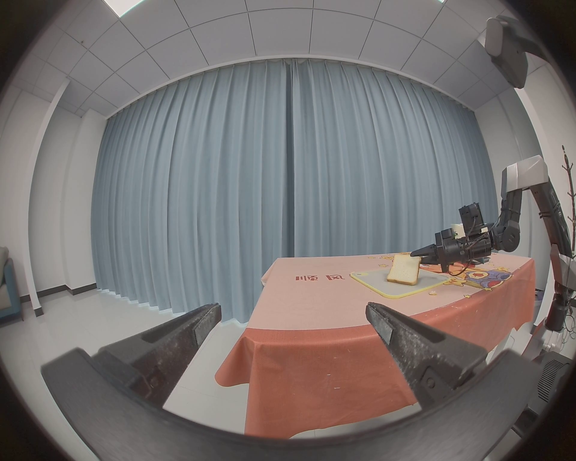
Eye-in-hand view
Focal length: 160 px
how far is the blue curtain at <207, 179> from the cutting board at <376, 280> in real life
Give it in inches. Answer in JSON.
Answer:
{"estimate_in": 57.6}
